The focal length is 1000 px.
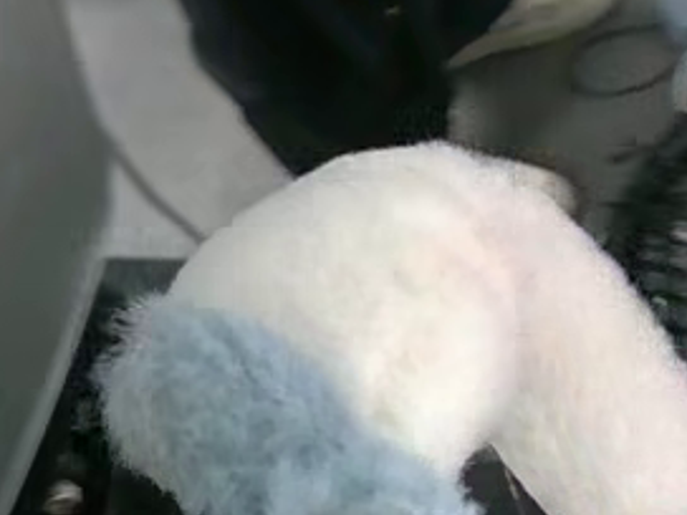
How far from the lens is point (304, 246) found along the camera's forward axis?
3.23 inches

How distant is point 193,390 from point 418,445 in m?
0.016

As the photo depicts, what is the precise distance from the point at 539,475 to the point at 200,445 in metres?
0.037

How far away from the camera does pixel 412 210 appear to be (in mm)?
88

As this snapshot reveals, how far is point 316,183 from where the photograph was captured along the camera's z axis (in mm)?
92

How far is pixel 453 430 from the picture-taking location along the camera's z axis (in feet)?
0.241

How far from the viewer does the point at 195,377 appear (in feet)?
0.230

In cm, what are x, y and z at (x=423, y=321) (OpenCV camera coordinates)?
(0.6, 0.5, 7.8)

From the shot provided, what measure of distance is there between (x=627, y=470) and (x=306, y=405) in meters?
0.041

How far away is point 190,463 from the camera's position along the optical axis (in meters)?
0.068

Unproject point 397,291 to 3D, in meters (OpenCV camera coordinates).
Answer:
(0.004, 0.003, 0.079)

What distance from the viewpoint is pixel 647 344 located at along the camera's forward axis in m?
0.105

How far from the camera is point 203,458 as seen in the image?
0.068 meters

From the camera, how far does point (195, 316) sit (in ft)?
0.244

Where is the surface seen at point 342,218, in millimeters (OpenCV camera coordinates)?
(0, -3, 85)
